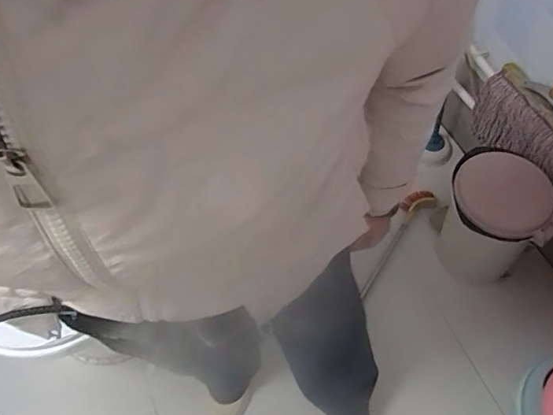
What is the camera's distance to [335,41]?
0.615 feet

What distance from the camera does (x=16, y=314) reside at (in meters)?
0.359

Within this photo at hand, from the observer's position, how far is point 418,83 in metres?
0.400

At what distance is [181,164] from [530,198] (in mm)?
1092

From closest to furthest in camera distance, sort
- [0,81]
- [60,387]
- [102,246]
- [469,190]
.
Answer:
1. [0,81]
2. [102,246]
3. [469,190]
4. [60,387]

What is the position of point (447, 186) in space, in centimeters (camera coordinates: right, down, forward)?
(52.8, -6.5, 138.7)

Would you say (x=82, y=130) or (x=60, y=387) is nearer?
(x=82, y=130)

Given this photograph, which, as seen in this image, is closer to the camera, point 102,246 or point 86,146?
point 86,146

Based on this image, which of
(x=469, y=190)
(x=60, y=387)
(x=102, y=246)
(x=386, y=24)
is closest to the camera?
(x=386, y=24)

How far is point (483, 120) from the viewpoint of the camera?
1.297 meters

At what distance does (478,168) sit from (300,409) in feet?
2.454

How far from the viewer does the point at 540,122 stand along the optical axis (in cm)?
110.9

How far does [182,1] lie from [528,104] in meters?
1.204

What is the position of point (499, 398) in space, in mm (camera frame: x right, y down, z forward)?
(561, 478, 1083)

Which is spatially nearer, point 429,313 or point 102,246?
point 102,246

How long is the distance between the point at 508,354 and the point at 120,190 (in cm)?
118.9

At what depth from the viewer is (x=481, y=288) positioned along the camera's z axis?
1256mm

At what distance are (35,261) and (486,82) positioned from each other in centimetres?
130.4

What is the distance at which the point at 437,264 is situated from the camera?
1.338 metres

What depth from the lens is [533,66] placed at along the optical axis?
111.7cm

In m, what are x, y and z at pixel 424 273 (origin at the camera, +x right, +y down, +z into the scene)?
(0.441, 0.195, 1.336)

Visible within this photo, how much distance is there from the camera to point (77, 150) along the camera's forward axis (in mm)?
190

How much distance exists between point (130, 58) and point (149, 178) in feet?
0.171
